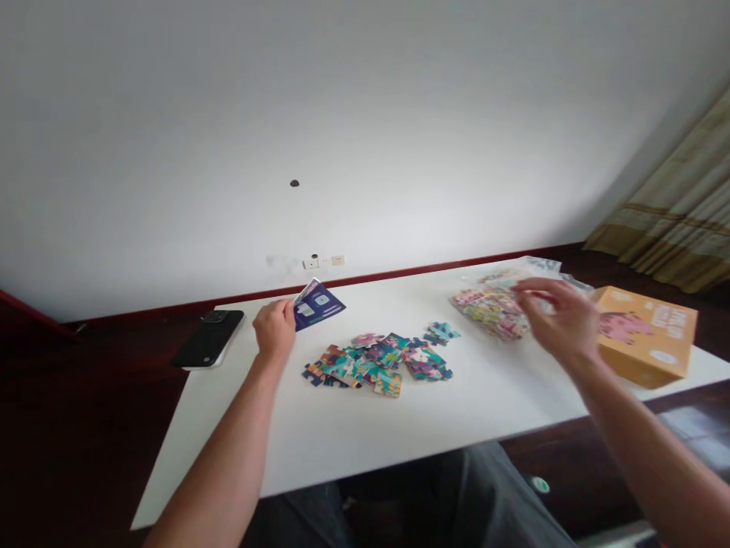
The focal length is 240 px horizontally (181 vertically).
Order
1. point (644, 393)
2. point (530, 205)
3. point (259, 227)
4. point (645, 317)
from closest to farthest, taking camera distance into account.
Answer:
point (644, 393), point (645, 317), point (259, 227), point (530, 205)

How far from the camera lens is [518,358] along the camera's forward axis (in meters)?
0.446

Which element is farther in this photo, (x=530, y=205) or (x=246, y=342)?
(x=530, y=205)

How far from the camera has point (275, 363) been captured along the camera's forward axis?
39.1cm

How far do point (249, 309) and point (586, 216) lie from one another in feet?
7.656

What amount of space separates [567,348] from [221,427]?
45.7 cm

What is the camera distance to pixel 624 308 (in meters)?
0.487

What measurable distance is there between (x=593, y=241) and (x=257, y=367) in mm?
2534

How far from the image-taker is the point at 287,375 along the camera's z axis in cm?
42.0

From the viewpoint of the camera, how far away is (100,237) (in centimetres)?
181.1

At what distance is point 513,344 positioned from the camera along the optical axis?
1.556 ft

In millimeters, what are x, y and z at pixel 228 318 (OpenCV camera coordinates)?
(-310, 132, 504)

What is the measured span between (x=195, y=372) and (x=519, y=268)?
2.490ft

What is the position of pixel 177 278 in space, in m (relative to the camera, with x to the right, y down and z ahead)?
(-1.427, 0.048, 1.655)

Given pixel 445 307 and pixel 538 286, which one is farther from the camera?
pixel 445 307

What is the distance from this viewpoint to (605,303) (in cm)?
49.7

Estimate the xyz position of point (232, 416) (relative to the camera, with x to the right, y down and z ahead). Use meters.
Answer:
(-0.186, 0.262, 0.312)

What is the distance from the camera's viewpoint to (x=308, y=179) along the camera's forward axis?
49.56 inches

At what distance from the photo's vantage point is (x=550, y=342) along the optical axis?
12.03 inches

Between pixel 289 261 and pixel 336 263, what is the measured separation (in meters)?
0.297

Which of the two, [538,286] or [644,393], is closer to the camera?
[538,286]

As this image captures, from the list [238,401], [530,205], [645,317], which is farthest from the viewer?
[530,205]

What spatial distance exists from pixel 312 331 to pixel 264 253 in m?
1.073
